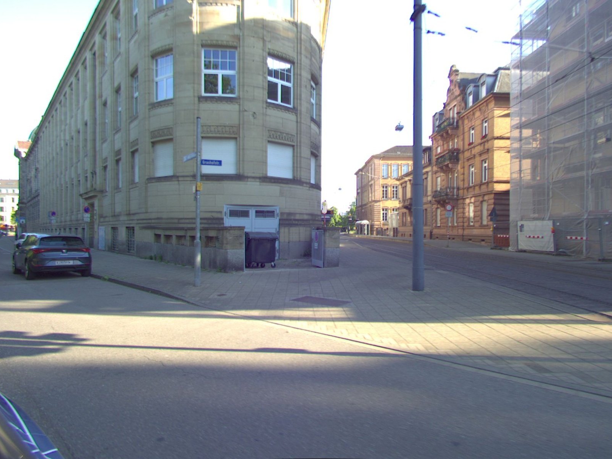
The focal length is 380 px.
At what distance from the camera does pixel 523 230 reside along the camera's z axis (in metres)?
23.4

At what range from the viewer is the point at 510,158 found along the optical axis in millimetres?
31094

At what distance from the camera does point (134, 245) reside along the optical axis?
20.4 meters

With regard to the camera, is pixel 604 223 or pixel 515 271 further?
pixel 604 223

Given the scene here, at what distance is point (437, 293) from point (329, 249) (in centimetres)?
559

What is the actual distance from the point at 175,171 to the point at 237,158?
2.98 metres

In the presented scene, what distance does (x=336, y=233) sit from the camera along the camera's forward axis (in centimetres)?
1406

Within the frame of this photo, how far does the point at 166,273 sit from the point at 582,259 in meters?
19.0

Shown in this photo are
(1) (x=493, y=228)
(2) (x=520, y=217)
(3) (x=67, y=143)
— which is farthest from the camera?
(3) (x=67, y=143)

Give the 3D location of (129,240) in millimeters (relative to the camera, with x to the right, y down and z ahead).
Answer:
(-9966, 582, 22070)

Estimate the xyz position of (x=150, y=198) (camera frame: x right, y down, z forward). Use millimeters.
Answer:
(-7636, -1498, 19176)

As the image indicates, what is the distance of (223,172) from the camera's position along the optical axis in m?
18.5

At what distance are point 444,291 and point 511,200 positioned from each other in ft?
64.3

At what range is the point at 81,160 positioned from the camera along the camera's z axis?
32668 mm

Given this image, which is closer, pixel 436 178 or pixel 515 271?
pixel 515 271

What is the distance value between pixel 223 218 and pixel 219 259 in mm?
5599

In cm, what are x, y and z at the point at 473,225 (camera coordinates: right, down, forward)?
(1568, -35, 3515)

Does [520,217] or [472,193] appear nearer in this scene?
[520,217]

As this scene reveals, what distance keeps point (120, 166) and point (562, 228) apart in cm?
2643

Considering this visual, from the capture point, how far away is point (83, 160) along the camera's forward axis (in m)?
32.5

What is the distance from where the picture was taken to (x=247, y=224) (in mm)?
18506

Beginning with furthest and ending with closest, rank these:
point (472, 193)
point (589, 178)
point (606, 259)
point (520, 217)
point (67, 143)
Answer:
point (67, 143)
point (472, 193)
point (520, 217)
point (589, 178)
point (606, 259)

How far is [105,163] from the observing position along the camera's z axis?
26.5 m
